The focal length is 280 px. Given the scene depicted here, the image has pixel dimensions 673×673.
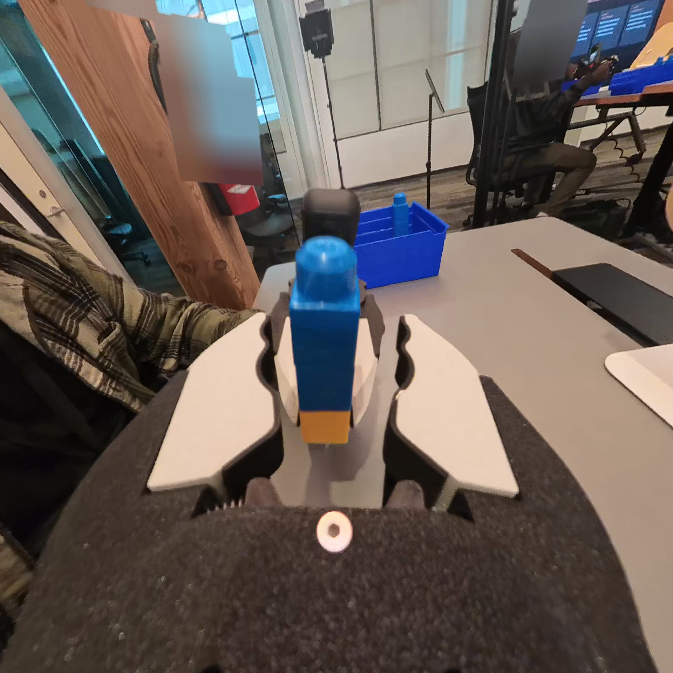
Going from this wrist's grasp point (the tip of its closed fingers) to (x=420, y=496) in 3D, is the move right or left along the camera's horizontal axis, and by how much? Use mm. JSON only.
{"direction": "right", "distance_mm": 17}

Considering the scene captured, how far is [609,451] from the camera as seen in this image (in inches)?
10.75

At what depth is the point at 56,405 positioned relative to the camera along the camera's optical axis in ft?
0.990

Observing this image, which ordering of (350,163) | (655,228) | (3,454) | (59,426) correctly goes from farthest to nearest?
1. (350,163)
2. (655,228)
3. (59,426)
4. (3,454)

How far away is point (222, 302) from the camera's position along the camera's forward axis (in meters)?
0.876

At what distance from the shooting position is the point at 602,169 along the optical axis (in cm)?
331.9

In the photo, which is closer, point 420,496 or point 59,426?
point 420,496

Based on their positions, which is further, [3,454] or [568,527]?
[3,454]

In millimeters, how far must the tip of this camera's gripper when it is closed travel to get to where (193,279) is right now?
822

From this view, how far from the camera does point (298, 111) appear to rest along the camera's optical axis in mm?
4037

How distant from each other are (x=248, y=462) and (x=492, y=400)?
6.8 cm

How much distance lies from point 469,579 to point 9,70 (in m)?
5.199

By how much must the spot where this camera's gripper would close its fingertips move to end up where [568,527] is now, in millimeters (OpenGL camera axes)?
(44, -46, 90)

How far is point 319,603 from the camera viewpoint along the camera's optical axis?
0.041 metres

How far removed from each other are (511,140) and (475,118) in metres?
0.420

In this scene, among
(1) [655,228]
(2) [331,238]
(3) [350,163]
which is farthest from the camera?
(3) [350,163]

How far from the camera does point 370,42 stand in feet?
12.587

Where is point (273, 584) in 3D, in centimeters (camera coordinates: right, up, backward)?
(-1.0, -3.8, -4.3)

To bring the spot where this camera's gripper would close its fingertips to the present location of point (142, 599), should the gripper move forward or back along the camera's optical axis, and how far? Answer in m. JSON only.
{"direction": "back", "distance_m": 0.102}

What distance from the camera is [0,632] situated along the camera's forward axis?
235 mm

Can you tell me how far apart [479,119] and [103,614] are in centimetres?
287.5

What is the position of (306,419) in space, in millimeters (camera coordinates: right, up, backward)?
(-19, -52, -177)

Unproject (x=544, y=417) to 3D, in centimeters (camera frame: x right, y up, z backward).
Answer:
(22.9, -9.0, -31.1)

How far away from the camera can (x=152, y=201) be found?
704 millimetres

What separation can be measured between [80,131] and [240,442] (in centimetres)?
513.4

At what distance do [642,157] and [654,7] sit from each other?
134.5 centimetres

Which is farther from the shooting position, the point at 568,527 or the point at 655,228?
the point at 655,228
